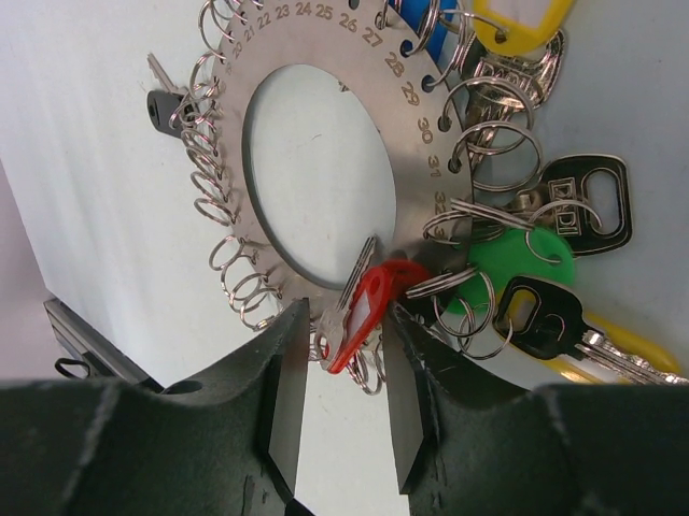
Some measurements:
Along the approach vector, what's the offset from the TCP to the yellow key tag? about 0.9 inches
Could you work out how far sideways the hand must move to line up with the red-tagged key seen at column 389, row 280? right by 0.5 inches
How far does the small black-headed key seen at column 556, row 330 sit from the gripper fingertips? about 2.7 inches
Does the yellow key tag sit on the left-hand side of the gripper in this picture? no
